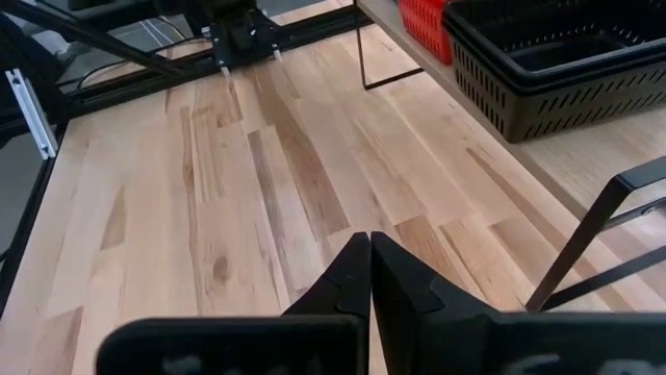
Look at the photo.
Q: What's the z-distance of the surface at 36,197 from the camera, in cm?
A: approximately 52.0 cm
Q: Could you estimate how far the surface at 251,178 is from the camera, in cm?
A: approximately 47.3 cm
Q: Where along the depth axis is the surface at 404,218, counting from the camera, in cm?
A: approximately 39.0 cm
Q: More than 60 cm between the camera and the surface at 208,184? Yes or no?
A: no
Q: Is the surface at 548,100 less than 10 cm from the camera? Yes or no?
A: no
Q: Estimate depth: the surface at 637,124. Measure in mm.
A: approximately 230 mm
